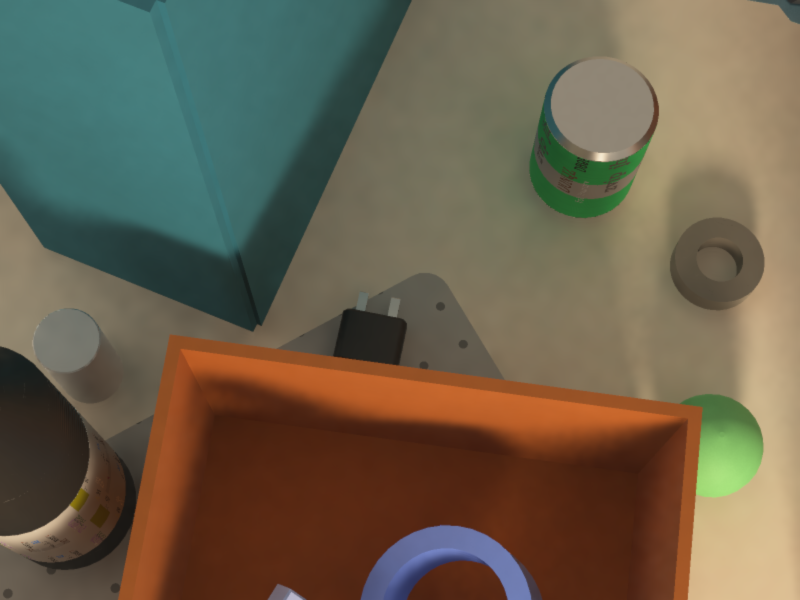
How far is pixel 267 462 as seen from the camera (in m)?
0.95

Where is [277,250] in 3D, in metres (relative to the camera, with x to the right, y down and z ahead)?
(-0.080, -0.032, 0.941)

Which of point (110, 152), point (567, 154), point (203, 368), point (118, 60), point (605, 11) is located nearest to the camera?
point (118, 60)

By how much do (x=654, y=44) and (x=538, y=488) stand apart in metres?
0.34

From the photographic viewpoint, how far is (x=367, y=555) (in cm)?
93.5

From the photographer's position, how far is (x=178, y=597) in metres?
0.91

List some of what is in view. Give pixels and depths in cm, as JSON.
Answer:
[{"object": "charger", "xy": [371, 334], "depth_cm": 96.0}]

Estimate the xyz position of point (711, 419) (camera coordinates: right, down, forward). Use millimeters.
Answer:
(196, 75, 903)

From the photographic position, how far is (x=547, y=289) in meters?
1.00

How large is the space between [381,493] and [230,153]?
30.2 centimetres

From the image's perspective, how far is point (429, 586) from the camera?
36.58 inches

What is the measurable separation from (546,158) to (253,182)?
232 millimetres

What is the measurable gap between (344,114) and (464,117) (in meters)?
0.10

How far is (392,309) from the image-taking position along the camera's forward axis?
3.198 feet

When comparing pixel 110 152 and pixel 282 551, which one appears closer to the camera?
pixel 110 152

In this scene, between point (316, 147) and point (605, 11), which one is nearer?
point (316, 147)

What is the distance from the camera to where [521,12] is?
3.477 feet

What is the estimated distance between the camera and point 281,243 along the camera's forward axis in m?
0.94
